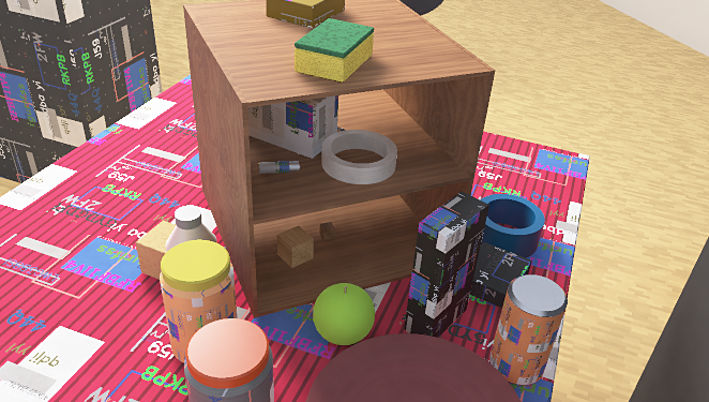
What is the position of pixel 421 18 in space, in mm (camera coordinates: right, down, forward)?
(92, -250, 865)

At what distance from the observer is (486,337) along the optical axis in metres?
0.799

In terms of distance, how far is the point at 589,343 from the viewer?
1685 mm

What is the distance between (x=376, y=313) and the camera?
82.3cm

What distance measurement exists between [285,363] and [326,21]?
40.4 cm

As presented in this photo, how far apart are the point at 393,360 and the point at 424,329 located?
57mm

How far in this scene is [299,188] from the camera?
0.777m

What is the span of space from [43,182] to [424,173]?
2.039 ft

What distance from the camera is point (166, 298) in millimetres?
685

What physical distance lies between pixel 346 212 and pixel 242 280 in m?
0.225

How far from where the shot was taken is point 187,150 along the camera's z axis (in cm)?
112.6

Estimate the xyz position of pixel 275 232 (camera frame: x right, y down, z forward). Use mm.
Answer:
(-117, 46, 942)

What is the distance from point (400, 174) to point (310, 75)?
192mm

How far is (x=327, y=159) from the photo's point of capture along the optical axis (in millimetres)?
797

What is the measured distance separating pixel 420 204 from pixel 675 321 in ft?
2.221

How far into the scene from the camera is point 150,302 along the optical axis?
2.686 feet

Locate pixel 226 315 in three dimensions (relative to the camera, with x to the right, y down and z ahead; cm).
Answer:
(-14.3, 12.8, 70.9)

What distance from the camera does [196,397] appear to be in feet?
1.940
